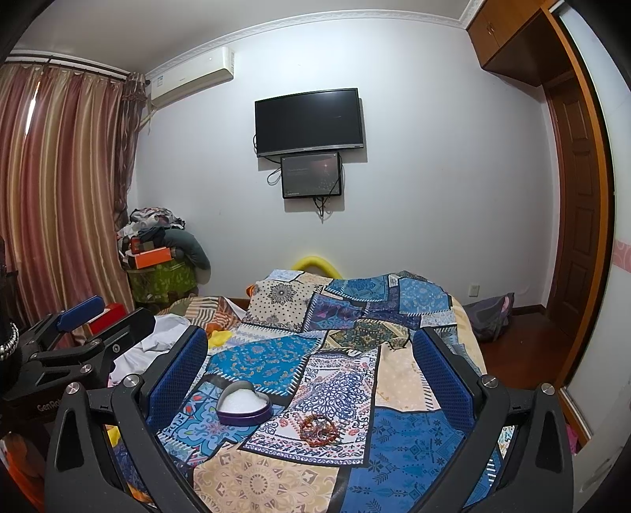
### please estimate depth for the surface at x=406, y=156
56.4 in

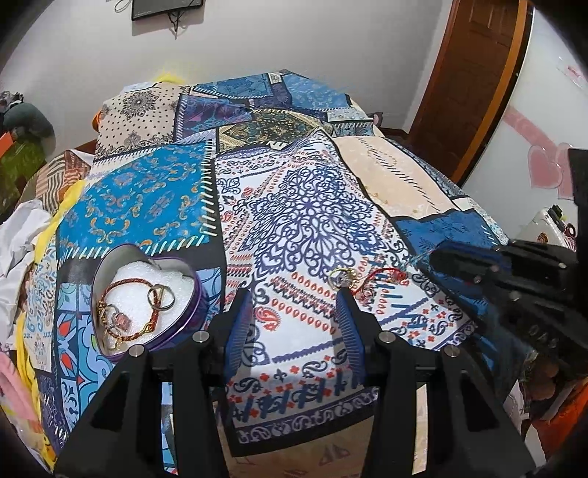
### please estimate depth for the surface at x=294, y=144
12.0 in

